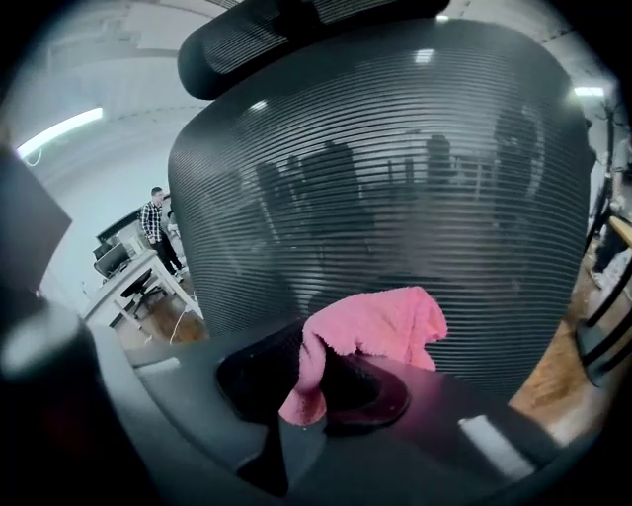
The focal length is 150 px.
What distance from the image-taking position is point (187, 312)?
1.252 metres

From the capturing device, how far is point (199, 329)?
3.434ft
